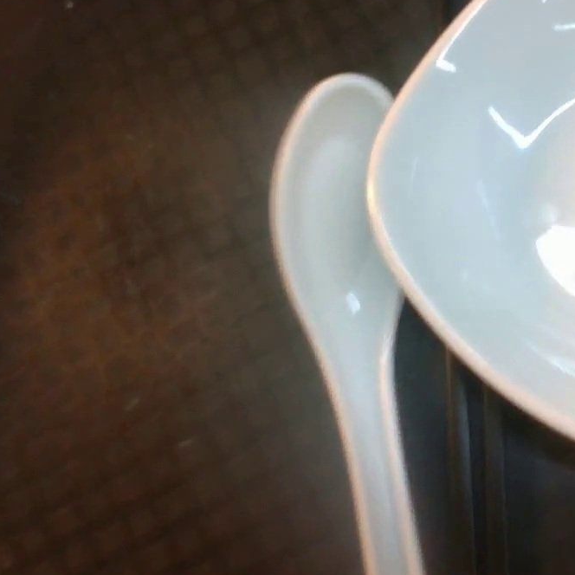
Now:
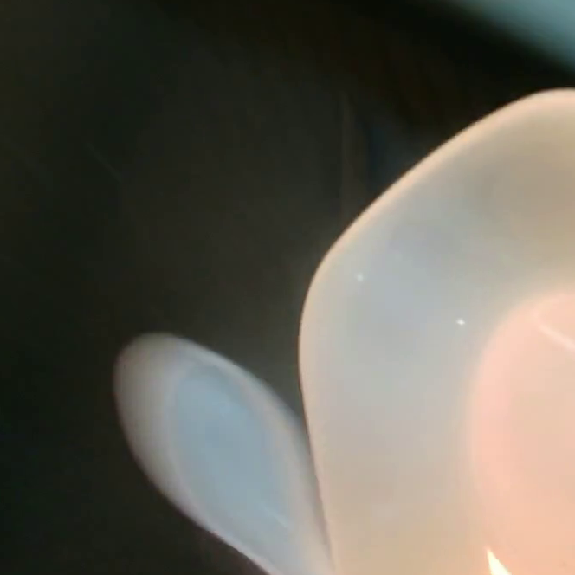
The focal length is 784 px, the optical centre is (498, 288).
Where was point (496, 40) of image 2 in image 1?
out of view
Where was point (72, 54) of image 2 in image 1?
out of view
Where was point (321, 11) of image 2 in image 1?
out of view
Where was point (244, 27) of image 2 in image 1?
out of view
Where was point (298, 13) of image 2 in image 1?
out of view
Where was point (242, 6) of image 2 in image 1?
out of view
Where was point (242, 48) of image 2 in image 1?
out of view
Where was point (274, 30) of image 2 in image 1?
out of view
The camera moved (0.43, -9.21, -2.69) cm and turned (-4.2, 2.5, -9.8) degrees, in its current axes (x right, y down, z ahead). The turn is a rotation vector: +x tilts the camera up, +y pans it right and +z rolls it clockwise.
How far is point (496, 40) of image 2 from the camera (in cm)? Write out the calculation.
Match in image 1: out of view, so can't triangulate
Depth by eye: about 26.6 cm
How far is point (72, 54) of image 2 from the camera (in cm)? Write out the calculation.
Match in image 1: out of view, so can't triangulate
Depth by eye: about 27.8 cm
